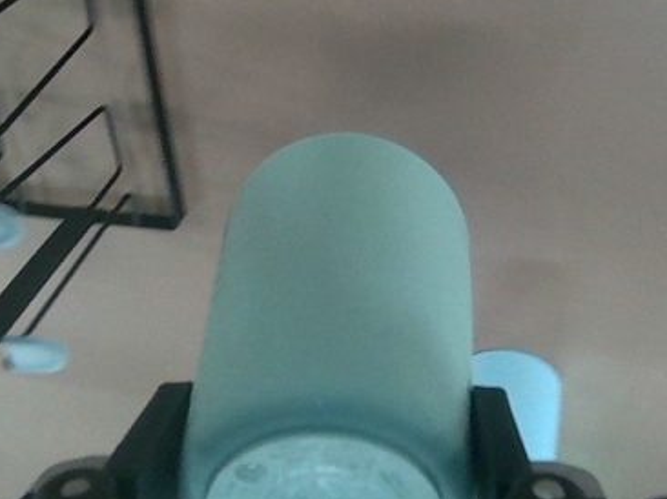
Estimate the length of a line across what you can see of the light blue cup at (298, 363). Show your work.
Actual span ≈ 5.6 cm
Opposite edges: (201, 363), (471, 363)
Span in pixels = 471 − 201 = 270 px
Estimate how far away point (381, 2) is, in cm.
35.4
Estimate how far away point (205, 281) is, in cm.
48.0
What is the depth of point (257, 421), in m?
0.12
